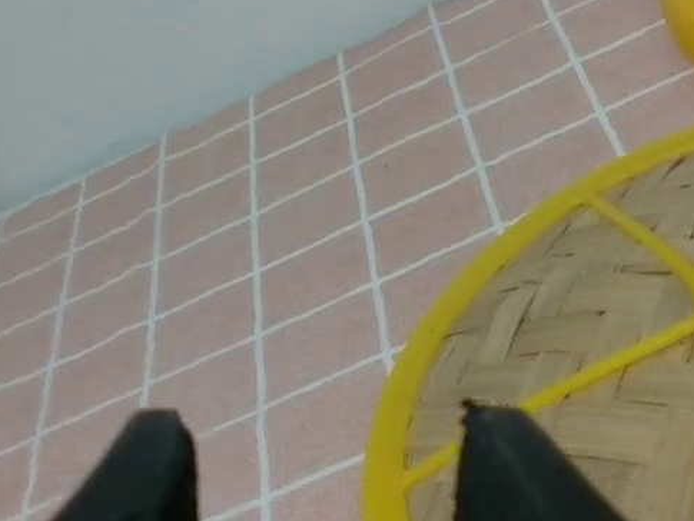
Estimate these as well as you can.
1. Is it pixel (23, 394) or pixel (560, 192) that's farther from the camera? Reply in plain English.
In terms of distance to the camera, between pixel (23, 394) and pixel (560, 192) the larger belongs to pixel (23, 394).
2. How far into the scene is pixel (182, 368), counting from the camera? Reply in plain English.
Pixel (182, 368) appears at a camera distance of 44.8 cm.
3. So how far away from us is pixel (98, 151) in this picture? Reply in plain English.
The camera sees pixel (98, 151) at a depth of 60.4 cm.
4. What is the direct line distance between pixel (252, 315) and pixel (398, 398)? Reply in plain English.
Pixel (398, 398) lies at a distance from pixel (252, 315) of about 9.3 cm.
